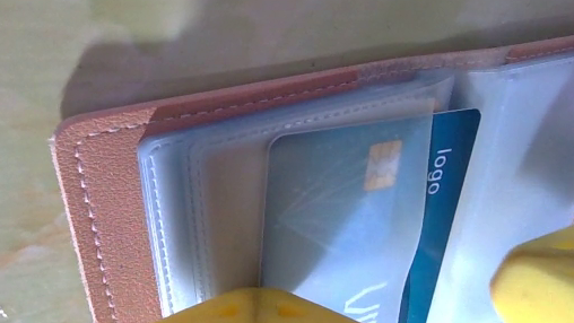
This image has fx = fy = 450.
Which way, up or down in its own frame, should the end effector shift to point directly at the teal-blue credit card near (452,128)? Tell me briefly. It's up.
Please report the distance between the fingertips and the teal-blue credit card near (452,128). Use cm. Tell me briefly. 5.8 centimetres away.
